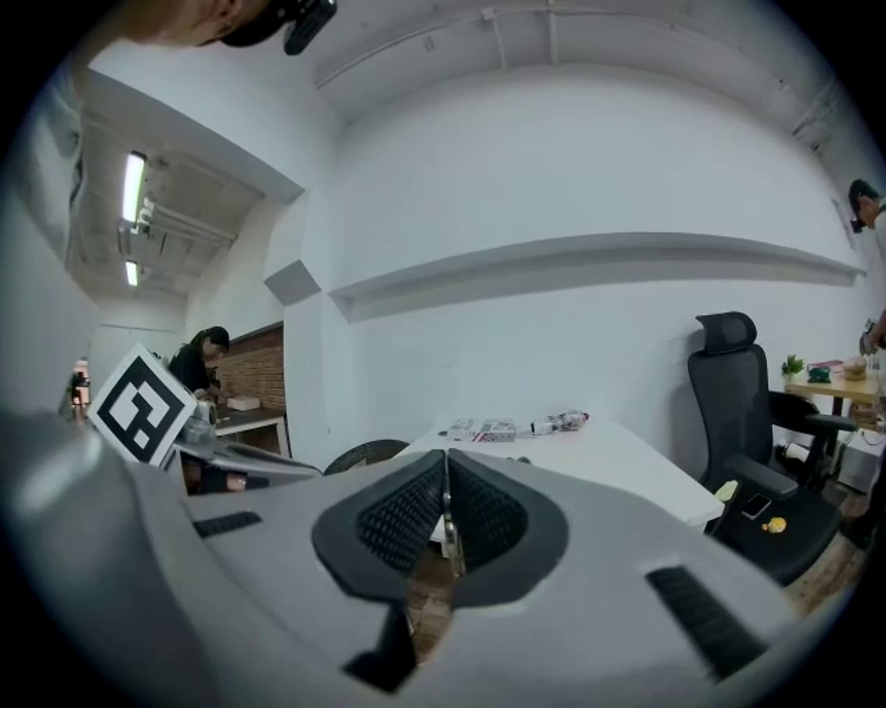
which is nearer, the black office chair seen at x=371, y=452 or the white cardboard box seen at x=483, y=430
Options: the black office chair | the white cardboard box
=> the white cardboard box
